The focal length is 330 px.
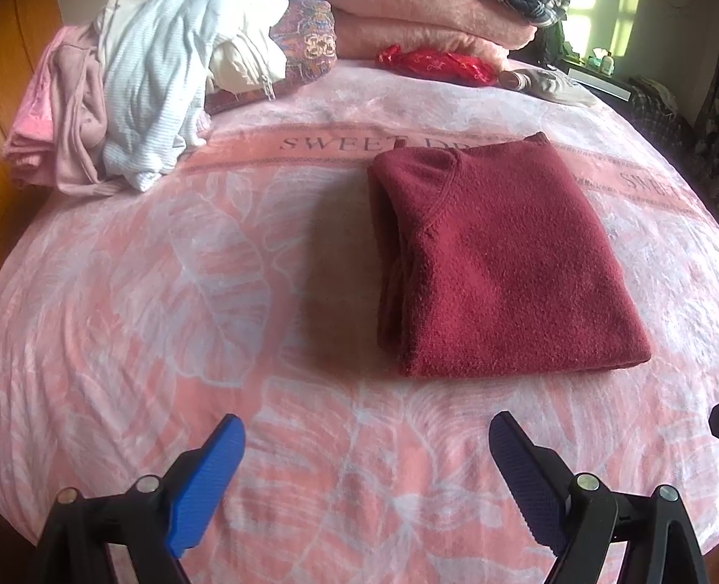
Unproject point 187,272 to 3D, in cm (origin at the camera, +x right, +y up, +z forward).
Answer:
(-18.5, 2.4, 31.7)

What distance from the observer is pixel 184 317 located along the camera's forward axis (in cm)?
28.4

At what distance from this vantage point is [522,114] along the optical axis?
52.6 cm

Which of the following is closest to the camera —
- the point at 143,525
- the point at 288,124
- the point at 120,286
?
the point at 143,525

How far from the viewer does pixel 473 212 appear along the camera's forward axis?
264mm

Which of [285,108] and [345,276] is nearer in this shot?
[345,276]

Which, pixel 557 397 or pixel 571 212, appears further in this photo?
pixel 571 212

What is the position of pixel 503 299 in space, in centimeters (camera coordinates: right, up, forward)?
(10.8, -0.4, 22.8)

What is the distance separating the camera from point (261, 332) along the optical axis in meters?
0.271

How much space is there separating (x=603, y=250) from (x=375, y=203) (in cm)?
23.1

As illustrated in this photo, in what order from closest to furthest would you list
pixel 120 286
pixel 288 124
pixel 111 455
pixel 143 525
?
pixel 143 525, pixel 111 455, pixel 120 286, pixel 288 124

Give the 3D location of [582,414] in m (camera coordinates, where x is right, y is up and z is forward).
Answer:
(0.189, -0.098, 0.214)

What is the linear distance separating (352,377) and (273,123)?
47.0 centimetres

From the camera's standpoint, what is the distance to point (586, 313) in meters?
0.217

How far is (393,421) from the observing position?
0.224 m

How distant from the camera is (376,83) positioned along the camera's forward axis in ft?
2.042

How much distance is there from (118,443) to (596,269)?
44.8 centimetres

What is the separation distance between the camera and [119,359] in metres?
0.259

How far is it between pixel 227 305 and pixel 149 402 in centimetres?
11.8

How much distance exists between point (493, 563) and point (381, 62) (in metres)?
0.944

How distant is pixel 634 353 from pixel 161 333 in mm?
426

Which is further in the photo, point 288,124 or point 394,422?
point 288,124

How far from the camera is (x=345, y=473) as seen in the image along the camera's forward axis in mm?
204
